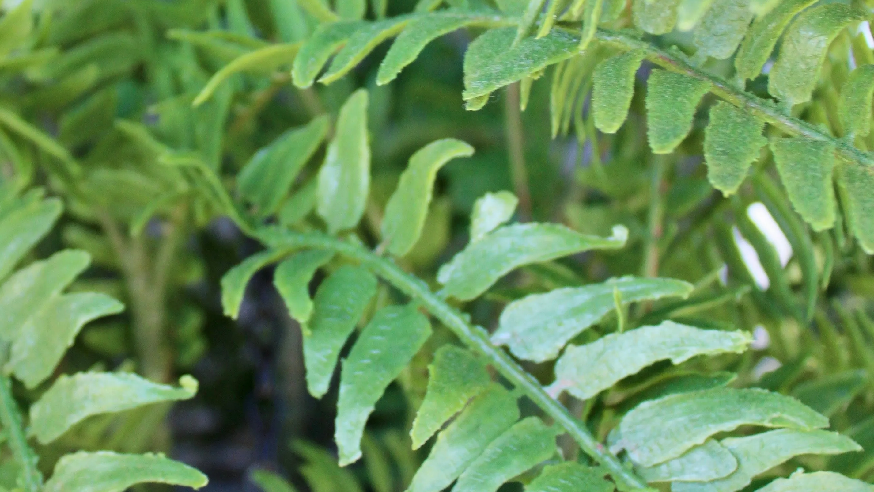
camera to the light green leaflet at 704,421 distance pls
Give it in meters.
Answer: That's 0.370m.
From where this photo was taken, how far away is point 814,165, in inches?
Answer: It's roughly 14.6in from the lens.
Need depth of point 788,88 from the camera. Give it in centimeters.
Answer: 37.6cm or so.
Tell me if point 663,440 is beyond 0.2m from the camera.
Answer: yes
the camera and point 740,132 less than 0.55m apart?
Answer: yes
